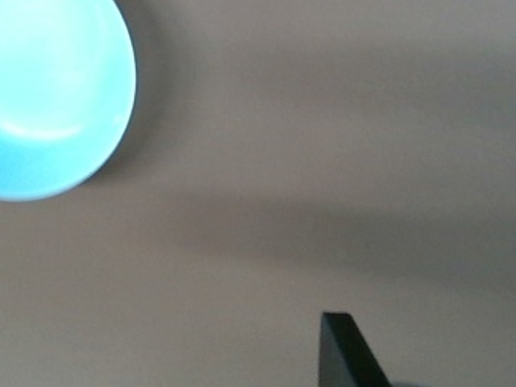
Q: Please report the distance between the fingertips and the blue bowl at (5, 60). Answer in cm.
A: Approximately 18.4 cm.
